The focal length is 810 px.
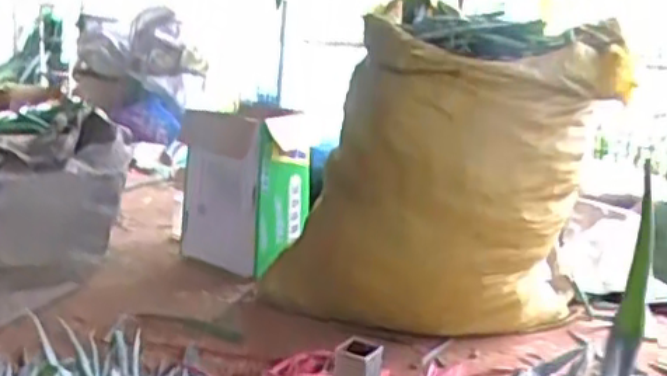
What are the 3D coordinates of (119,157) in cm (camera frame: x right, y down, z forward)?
(-61.3, -8.6, 233.9)

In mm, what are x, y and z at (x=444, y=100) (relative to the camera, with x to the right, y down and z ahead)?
(229, -180, 1659)

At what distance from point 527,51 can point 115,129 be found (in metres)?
1.307

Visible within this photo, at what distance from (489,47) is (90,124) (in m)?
1.268

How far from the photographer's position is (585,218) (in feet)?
6.887

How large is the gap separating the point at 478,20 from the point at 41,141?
1355 millimetres

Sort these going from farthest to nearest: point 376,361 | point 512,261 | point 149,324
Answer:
point 149,324 → point 512,261 → point 376,361

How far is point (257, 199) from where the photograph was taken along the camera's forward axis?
7.559ft

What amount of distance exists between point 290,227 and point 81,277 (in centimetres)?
60.9

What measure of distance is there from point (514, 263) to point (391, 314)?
0.290 metres

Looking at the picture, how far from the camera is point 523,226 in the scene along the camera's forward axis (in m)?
1.657

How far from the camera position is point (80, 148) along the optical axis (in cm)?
231.4

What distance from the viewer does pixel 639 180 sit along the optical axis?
2.174m

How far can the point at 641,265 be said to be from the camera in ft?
2.144

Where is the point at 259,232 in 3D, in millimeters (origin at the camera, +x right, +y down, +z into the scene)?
(-214, 129, 2366)

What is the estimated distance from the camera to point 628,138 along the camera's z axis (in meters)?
2.188

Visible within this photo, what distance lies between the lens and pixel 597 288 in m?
2.020

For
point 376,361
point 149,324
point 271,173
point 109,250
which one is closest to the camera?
point 376,361

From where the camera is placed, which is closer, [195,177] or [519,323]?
[519,323]

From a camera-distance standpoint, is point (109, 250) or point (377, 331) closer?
point (377, 331)

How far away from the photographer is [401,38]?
67.02 inches

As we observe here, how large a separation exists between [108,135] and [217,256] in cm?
47.6

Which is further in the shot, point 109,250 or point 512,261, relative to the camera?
point 109,250
